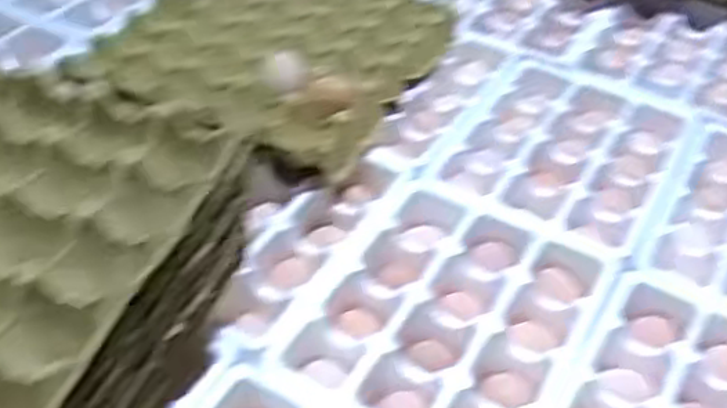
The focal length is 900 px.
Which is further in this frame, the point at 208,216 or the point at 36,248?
the point at 208,216

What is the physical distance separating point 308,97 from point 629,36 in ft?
1.46

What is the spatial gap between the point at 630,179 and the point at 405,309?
28.5 cm

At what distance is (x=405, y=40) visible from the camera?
859 millimetres

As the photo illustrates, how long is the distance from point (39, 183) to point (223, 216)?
112 millimetres

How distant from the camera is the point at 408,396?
61.9 cm

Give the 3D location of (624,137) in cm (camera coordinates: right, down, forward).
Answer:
(24.7, -6.2, 86.1)

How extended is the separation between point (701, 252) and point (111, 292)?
516mm

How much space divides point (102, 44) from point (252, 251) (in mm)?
270

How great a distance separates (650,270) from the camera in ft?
2.34

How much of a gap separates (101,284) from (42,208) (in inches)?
2.63

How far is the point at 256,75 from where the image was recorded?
2.581 ft

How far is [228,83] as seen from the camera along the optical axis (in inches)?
31.10

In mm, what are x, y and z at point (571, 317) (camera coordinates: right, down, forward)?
(157, 86, 678)

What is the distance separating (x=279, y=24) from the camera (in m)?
0.88

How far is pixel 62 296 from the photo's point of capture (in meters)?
0.46

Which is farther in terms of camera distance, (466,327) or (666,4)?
(666,4)

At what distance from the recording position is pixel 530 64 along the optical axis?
3.092 feet

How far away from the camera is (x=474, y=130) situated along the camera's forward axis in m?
0.84

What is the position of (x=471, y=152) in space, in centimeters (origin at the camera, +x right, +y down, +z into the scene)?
(10.1, -4.8, 84.8)

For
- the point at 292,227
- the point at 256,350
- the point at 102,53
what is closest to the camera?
the point at 256,350

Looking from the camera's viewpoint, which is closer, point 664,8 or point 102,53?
point 102,53

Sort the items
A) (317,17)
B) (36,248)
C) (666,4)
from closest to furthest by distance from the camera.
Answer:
(36,248), (317,17), (666,4)
